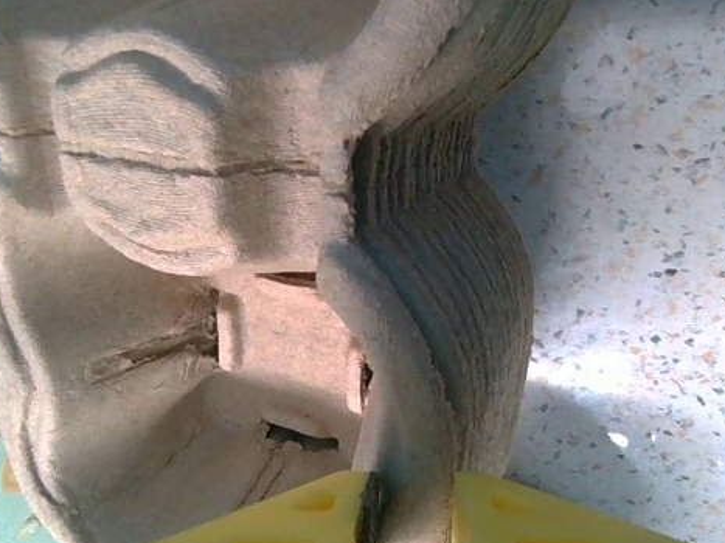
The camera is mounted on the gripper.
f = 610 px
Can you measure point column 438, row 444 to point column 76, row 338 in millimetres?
76 mm.
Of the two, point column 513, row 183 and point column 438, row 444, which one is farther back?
Point column 513, row 183.
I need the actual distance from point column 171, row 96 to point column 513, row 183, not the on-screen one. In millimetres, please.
110 mm.
